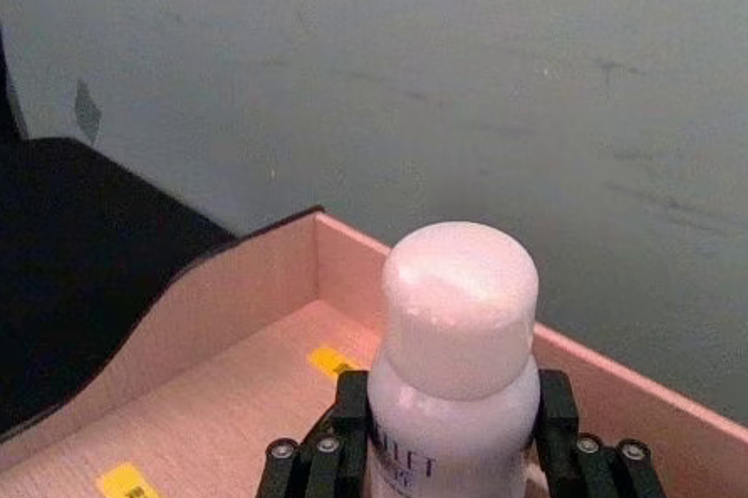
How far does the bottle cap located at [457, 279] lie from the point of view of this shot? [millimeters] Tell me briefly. The range from the camera to the bottle cap located at [457, 279] is 135 millimeters.
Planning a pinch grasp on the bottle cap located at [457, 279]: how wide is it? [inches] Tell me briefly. The bottle cap located at [457, 279] measures 1.2 inches across.
